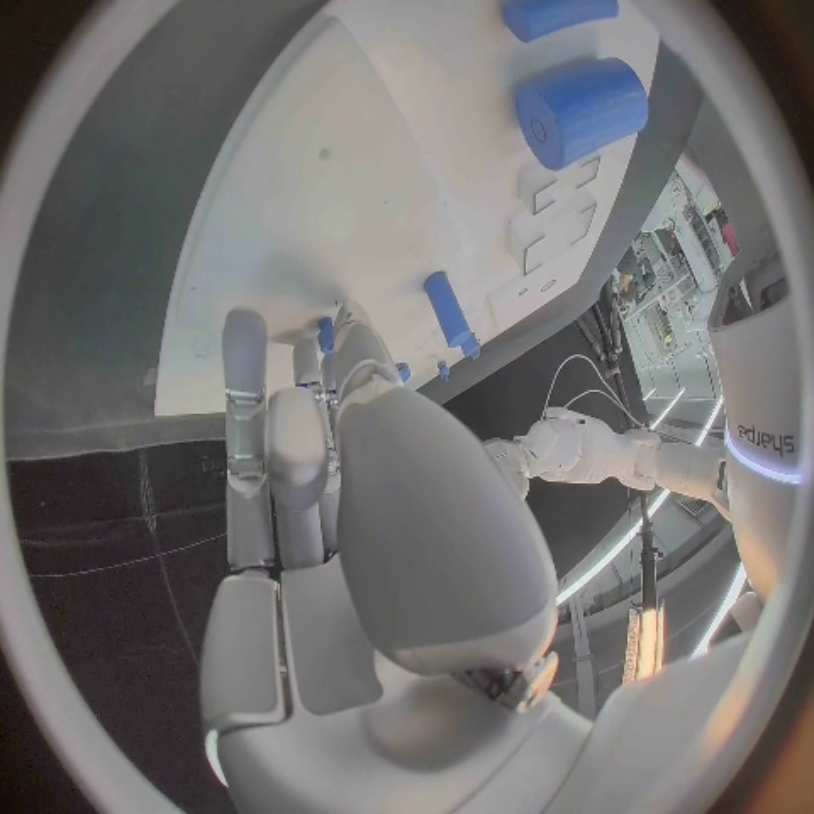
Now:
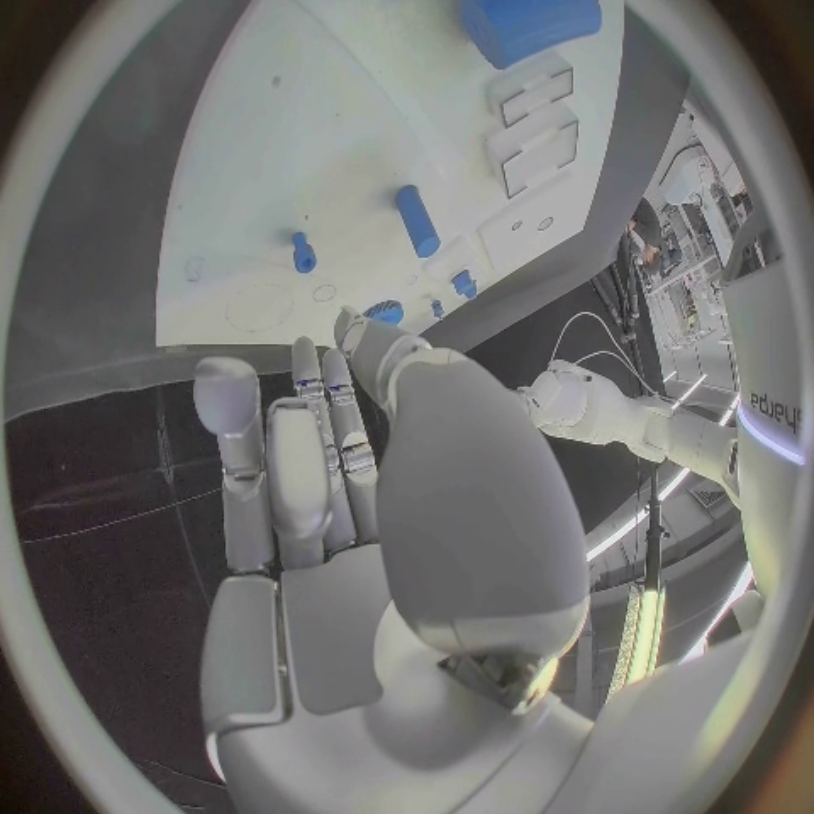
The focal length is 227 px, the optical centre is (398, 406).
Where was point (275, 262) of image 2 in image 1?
[292, 338]
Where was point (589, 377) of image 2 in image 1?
[582, 421]
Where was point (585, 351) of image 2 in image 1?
[575, 393]
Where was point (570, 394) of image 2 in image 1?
[567, 440]
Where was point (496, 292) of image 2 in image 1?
[493, 344]
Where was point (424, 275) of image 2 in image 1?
[433, 339]
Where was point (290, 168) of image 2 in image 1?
[323, 246]
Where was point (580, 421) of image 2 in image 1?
[577, 465]
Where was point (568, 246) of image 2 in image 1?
[562, 298]
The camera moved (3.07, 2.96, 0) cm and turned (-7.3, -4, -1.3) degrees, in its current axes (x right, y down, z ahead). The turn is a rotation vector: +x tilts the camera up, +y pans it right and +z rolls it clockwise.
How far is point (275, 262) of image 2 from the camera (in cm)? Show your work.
Match in image 1: (292, 338)
Lens distortion: too large to triangulate
Depth: about 14.4 cm
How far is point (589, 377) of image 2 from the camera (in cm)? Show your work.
Match in image 1: (582, 421)
Lens distortion: too large to triangulate
Depth: about 31.7 cm
